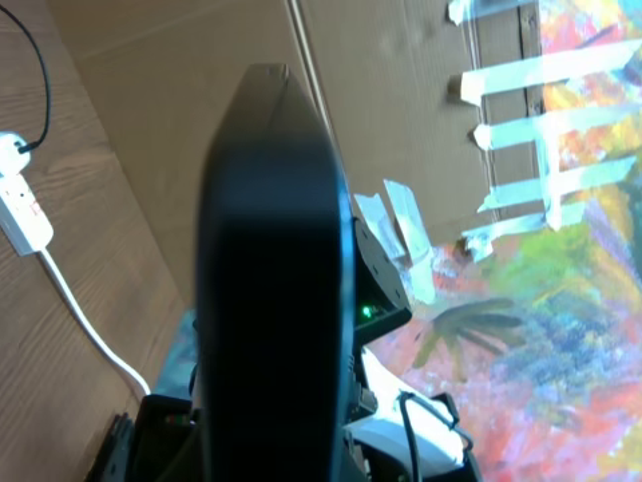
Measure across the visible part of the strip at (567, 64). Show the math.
Physical span: about 33.1 cm
Edge pixels: (459, 92), (639, 46)
Apparent span = sqrt((639 - 459)^2 + (92 - 46)^2) = 186 px
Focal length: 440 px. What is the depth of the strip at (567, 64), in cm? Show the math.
Distance from the camera = focal length * physical span / apparent span = 440 * 33.1 / 186 = 78.3 cm
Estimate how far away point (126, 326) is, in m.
0.765
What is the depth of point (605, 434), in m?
1.194
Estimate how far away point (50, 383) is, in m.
0.550
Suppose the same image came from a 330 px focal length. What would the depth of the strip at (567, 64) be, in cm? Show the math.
Distance from the camera = focal length * physical span / apparent span = 330 * 33.1 / 186 = 58.7 cm
